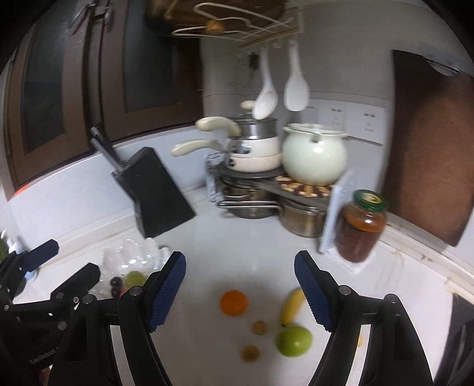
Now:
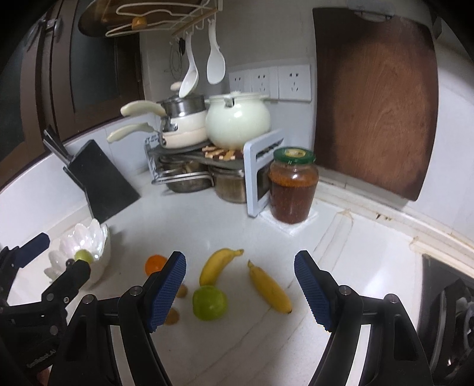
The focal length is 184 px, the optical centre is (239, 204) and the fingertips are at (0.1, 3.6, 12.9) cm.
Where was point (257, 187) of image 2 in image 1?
[333, 226]
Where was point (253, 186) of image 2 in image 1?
[331, 226]
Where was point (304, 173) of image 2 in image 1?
[377, 219]
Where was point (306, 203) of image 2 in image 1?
[371, 245]
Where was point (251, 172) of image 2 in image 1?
[333, 213]
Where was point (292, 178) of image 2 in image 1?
[367, 222]
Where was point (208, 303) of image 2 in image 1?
[293, 340]
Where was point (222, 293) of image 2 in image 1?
[309, 332]
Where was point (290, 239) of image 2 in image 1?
[354, 277]
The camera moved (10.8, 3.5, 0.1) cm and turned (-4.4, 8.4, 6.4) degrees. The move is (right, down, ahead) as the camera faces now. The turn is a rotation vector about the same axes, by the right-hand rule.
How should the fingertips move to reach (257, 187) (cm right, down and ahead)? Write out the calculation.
Match in image 1: (333, 226)
Lens distortion: too large to triangulate
Depth ≈ 37.4 cm
Right of the camera = (x - centre x) · depth / focal length = (257 - 239) · 37.4 / 184 = 3.7 cm
Down from the camera = (y - centre y) · depth / focal length = (187 - 204) · 37.4 / 184 = -3.5 cm
From the fingertips = (right, down, depth) - fingertips = (3.7, -3.5, 37.4) - (0.1, 3.6, 12.9) = (3.6, -7.1, 24.5) cm
Between the fingers? no
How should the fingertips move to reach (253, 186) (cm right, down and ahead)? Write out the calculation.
Match in image 1: (331, 226)
Lens distortion: too large to triangulate
Depth ≈ 35.2 cm
Right of the camera = (x - centre x) · depth / focal length = (253 - 239) · 35.2 / 184 = 2.7 cm
Down from the camera = (y - centre y) · depth / focal length = (186 - 204) · 35.2 / 184 = -3.4 cm
From the fingertips = (right, down, depth) - fingertips = (2.7, -3.4, 35.2) - (0.1, 3.6, 12.9) = (2.6, -7.0, 22.3) cm
Between the fingers? no
